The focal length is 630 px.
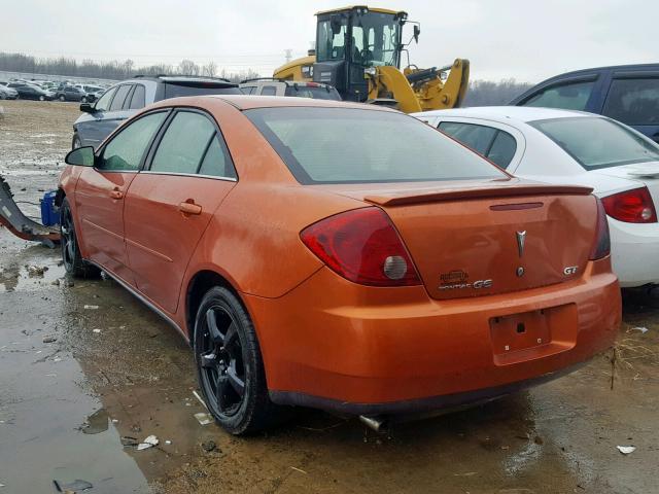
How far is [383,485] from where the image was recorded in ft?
8.55

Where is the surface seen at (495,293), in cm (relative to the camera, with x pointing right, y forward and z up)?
(66, 249, -19)

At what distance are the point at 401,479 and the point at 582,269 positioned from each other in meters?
1.22

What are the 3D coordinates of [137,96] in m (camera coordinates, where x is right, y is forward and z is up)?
(-2.83, 9.29, 2.22)

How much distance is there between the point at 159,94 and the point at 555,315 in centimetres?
732

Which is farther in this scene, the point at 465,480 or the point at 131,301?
the point at 131,301

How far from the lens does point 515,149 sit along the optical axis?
4.90 meters

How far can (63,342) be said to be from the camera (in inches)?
161

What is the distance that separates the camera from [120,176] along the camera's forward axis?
4242mm

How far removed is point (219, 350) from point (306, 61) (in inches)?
611

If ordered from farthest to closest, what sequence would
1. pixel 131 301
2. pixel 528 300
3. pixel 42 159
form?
pixel 42 159 > pixel 131 301 > pixel 528 300

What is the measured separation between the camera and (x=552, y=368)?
261cm

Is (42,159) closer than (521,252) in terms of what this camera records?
No

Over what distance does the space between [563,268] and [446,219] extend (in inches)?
26.0

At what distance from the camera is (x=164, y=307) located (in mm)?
3619

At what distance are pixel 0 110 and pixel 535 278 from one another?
29.5 meters

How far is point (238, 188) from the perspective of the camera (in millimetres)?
2969

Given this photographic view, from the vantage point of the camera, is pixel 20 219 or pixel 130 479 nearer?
pixel 130 479

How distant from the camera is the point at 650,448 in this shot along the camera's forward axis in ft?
9.66

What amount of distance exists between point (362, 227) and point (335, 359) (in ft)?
1.65

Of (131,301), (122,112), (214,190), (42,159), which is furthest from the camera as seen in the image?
(42,159)

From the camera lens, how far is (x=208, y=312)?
10.1ft

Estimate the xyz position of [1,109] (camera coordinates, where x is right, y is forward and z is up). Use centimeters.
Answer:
(-1429, 2747, 599)
